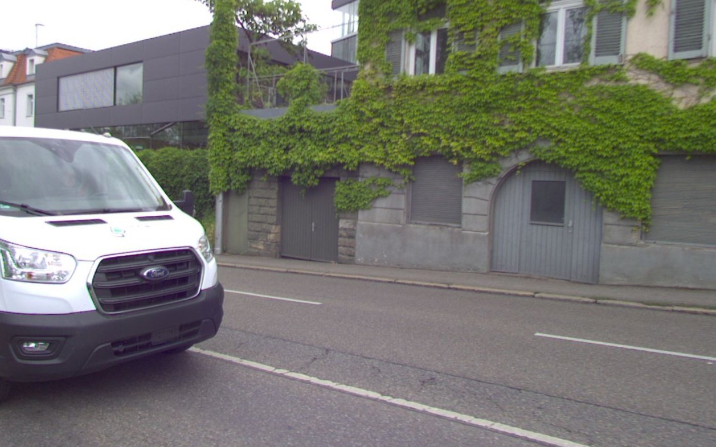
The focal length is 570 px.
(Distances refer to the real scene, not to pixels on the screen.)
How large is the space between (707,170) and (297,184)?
8224 millimetres

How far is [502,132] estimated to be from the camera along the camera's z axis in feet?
37.2

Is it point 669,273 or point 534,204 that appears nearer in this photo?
point 669,273

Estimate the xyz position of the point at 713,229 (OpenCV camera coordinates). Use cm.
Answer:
(556, 7, 989)

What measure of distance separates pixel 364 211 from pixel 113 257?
28.7ft

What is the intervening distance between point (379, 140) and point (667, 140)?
5.37m

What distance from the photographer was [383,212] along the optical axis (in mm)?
13016

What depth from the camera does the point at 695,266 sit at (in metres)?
9.92

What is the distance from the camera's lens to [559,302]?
9.17 meters

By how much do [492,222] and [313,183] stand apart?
4.46 m

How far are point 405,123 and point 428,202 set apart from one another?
1724 mm

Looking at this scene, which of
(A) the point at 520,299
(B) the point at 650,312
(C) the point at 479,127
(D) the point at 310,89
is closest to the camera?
(B) the point at 650,312

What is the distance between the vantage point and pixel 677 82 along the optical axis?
390 inches

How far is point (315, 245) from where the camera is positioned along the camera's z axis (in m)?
14.4

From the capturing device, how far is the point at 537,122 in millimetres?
10983

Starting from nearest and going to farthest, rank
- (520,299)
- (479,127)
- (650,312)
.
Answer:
1. (650,312)
2. (520,299)
3. (479,127)

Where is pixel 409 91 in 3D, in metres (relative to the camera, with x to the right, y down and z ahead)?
(1.09, -2.78, 12.47)

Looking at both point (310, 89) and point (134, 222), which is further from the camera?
point (310, 89)

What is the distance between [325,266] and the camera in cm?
1321

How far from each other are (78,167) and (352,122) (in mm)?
7926

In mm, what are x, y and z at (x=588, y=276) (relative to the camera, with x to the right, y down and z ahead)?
(4083, 909, 10944)

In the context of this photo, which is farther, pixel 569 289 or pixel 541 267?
pixel 541 267

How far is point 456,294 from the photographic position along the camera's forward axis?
9.88 metres
